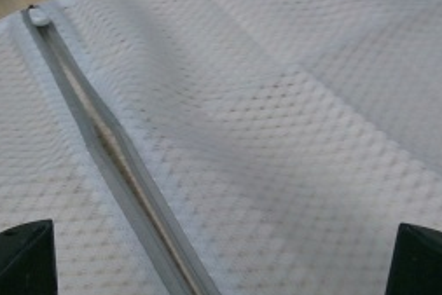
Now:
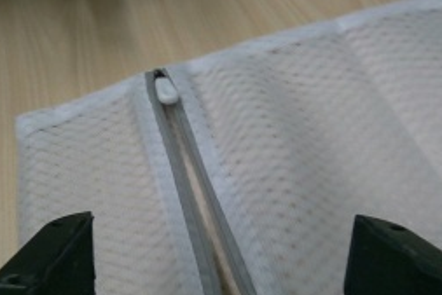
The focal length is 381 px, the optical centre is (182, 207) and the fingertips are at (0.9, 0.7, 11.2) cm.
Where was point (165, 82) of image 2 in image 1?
[36, 10]
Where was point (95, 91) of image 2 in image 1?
out of view
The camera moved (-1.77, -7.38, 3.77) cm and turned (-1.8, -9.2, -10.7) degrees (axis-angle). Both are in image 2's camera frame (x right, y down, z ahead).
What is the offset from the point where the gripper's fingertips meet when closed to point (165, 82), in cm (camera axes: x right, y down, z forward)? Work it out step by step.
Match in image 1: (36, 10)
Lens distortion: small
Corrected for the turn = (36, 10) rotated by (1.8, 9.2, 10.7) degrees = (139, -15)
Shift in y = -15 - 82 = -97 px
Pixels from centre = -15 - 207 = -222 px
Depth = (focal length * move down - pixels from centre * move ahead) / shift = (381 * (-7.38) - (-222) * 3.77) / (-97) = (-2811.78 - (-836.94)) / (-97) = -1974.84 / (-97) = 20.4 cm
Right of the camera = (x - centre x) * depth / focal length = (165 - 182) * 20.4 / 381 = -0.9 cm
Down from the camera = (y - centre y) * depth / focal length = (82 - 207) * 20.4 / 381 = -6.7 cm
From the fingertips = (right, down, depth) - fingertips = (-0.9, -6.7, 20.4) - (0.9, 0.7, 11.2) = (-1.8, -7.4, 9.2) cm
Between the fingers? no
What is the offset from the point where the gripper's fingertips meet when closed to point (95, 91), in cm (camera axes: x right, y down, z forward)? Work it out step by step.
Match in image 1: out of view, so can't triangulate
Depth by eye: about 22.0 cm
Right of the camera = (x - centre x) * depth / focal length = (95 - 182) * 22.0 / 381 = -5.0 cm
Down from the camera = (y - centre y) * depth / focal length = (91 - 207) * 22.0 / 381 = -6.7 cm
From the fingertips = (right, down, depth) - fingertips = (-5.0, -6.7, 22.0) - (0.9, 0.7, 11.2) = (-5.9, -7.4, 10.8) cm
Between the fingers? no
